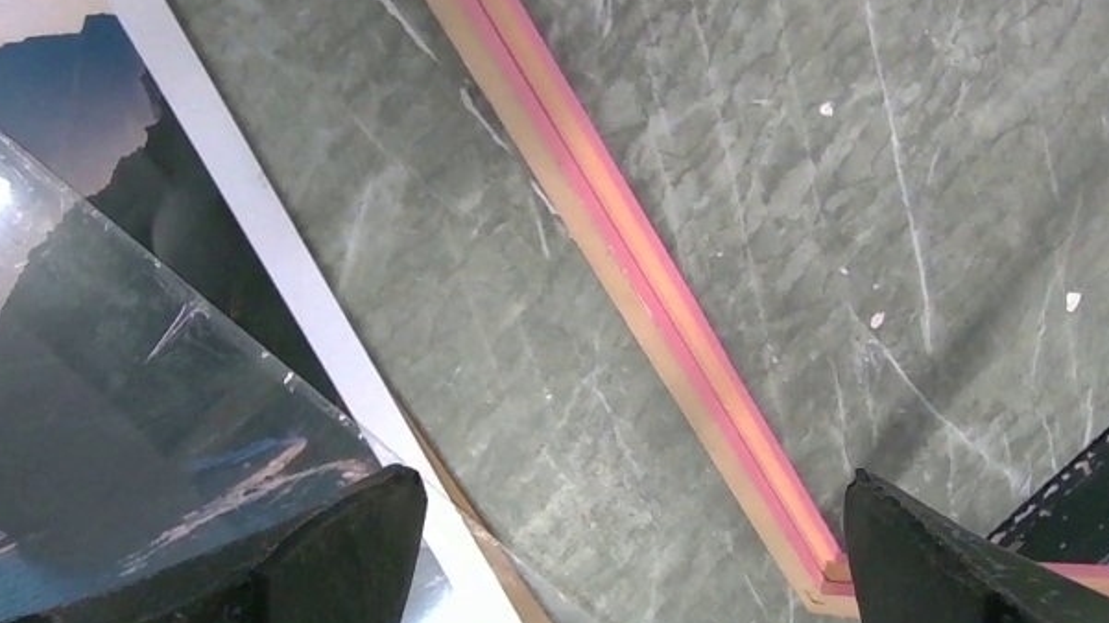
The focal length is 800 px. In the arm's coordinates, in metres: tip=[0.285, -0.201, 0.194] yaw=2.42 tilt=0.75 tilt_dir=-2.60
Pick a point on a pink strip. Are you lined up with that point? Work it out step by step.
Pink strip: pixel (574, 172)
Spot straight below the gripper: (528, 352)
Offset right in the image ≈ 0.016 m
Offset up in the image ≈ 0.069 m
Image right, in the arm's axes = (cos(yaw), sin(yaw)) = (cos(2.42), sin(2.42)) = (-0.751, 0.661)
Image up, in the arm's axes = (-sin(yaw), cos(yaw)) = (-0.661, -0.751)
Move = offset right · image right + offset up · image up = 0.016 · (-0.751, 0.661) + 0.069 · (-0.661, -0.751) = (-0.058, -0.041) m
Goal = tip + move = (0.285, -0.201) + (-0.058, -0.041) = (0.227, -0.242) m
Distance to move = √((-0.058)² + (-0.041)²) = 0.071 m
Lined up (within 0.02 m)? 0.071 ≥ 0.02, so no
